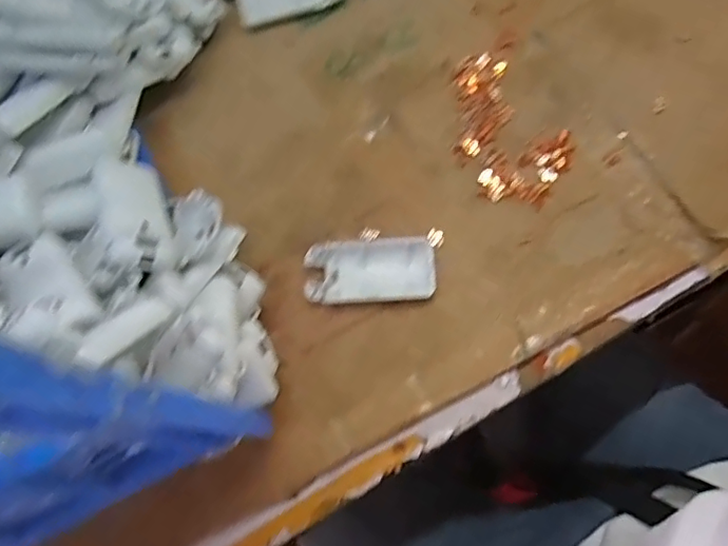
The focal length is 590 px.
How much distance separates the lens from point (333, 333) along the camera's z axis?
433 mm

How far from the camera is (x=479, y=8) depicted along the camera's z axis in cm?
51.7

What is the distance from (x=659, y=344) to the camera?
646 millimetres

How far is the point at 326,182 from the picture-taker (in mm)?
476

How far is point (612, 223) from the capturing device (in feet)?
1.454

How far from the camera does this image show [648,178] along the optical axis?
45.2 cm

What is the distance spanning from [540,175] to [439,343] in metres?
0.154

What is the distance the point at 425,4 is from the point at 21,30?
1.048ft

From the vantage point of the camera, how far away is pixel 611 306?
42.2cm

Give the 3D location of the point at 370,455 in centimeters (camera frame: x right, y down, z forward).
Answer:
(0.5, 12.8, 41.5)

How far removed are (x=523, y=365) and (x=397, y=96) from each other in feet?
0.791

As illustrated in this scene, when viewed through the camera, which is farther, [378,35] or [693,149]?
[378,35]

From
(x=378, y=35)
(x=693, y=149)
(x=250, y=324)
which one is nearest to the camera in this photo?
(x=250, y=324)

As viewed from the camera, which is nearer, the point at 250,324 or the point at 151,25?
the point at 250,324

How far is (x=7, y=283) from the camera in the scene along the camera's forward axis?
0.355 meters

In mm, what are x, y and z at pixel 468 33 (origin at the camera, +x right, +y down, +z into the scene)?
(90, -206, 507)

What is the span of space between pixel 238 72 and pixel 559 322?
1.115ft

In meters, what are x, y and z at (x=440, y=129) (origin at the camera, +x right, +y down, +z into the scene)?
(0.063, -0.118, 0.484)

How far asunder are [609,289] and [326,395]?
8.56 inches

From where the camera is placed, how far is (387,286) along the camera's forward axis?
435 mm

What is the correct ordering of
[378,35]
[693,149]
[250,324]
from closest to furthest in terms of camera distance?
1. [250,324]
2. [693,149]
3. [378,35]

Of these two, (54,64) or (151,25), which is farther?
(151,25)

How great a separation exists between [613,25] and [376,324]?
0.314 meters
